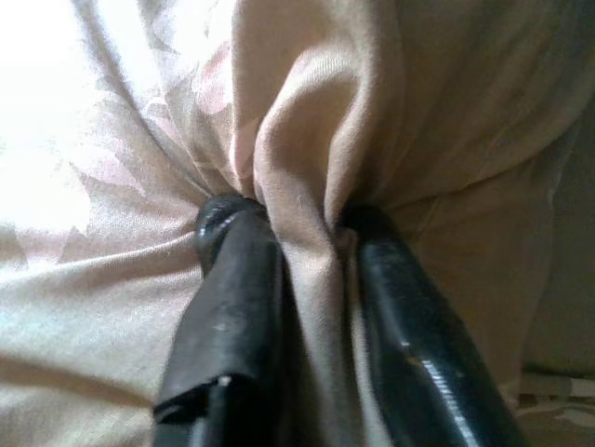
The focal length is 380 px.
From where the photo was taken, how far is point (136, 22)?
9.6cm

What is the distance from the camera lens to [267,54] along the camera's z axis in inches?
2.82

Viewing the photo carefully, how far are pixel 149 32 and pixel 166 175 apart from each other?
37 millimetres

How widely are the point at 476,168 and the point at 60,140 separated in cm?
10.9

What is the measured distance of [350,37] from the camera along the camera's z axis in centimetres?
6.4

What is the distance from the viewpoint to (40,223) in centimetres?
9.2

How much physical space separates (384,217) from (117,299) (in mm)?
63

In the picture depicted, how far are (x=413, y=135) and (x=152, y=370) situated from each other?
7.5 centimetres

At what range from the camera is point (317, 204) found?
0.073 meters

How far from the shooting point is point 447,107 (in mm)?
84

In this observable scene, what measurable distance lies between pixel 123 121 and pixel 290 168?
0.174 ft

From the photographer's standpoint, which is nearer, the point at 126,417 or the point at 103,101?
the point at 126,417

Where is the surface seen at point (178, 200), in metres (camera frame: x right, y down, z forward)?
(-0.029, -0.005, 0.094)

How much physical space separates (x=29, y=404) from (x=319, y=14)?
0.097 meters

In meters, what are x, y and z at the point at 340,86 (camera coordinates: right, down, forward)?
(0.008, -0.024, 0.067)

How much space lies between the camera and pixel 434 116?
0.274ft

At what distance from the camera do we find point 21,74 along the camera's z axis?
102 millimetres

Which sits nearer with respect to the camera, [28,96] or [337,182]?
[337,182]

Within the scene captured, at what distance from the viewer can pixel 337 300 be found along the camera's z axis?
0.066 meters

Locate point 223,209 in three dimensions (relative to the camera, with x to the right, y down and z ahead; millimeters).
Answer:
(-16, -3, 82)
